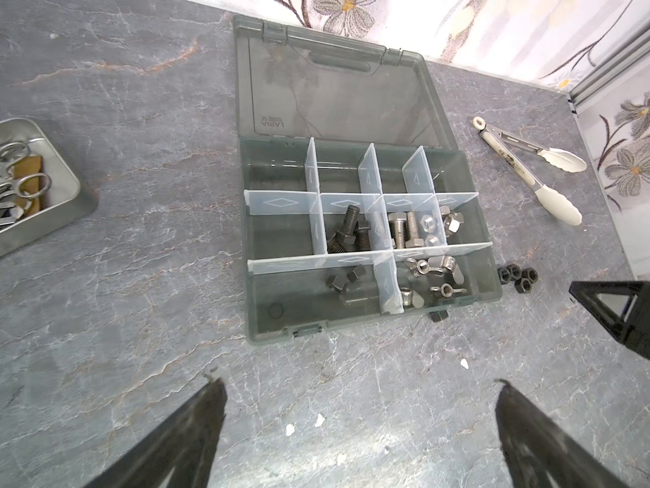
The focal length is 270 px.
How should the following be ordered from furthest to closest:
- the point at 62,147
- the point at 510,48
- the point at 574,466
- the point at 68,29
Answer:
1. the point at 510,48
2. the point at 68,29
3. the point at 62,147
4. the point at 574,466

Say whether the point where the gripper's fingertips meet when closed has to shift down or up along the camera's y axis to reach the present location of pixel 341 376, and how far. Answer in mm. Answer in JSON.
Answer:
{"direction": "down", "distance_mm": 84}

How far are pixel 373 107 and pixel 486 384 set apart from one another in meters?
0.395

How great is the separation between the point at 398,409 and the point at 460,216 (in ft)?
0.788

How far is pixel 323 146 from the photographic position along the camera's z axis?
1.044ft

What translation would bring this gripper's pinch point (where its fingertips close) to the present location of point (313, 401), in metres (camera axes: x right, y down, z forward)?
(-0.022, 0.101, 0.190)

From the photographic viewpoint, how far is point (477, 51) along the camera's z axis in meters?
0.498

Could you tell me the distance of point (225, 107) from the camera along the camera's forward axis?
13.95 inches

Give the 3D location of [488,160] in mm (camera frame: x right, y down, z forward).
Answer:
(284, -136, 436)

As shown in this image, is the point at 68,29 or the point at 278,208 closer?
the point at 278,208

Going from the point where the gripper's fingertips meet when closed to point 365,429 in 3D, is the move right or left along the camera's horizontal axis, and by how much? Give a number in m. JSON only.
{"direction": "right", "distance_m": 0.033}

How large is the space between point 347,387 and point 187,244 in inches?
8.66

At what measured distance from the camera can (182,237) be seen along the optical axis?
303mm

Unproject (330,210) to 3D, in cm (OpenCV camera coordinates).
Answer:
(0.9, -3.8, 32.9)

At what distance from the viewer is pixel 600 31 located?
466 mm

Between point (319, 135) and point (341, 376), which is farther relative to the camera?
point (319, 135)

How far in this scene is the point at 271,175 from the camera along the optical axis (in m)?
0.339

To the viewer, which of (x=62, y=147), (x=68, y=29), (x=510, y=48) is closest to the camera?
(x=62, y=147)

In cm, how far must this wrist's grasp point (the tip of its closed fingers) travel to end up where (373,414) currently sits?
23.6

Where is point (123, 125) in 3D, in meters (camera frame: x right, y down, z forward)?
(-0.214, -0.120, 0.323)

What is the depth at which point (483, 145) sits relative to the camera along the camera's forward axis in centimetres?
44.1

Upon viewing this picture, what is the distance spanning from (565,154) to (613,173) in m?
0.221

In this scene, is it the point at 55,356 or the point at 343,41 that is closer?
the point at 55,356

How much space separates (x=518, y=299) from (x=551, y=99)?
1.489 feet

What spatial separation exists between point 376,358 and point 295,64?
0.386 meters

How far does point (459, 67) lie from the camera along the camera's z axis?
1.596ft

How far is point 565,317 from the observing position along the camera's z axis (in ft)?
1.253
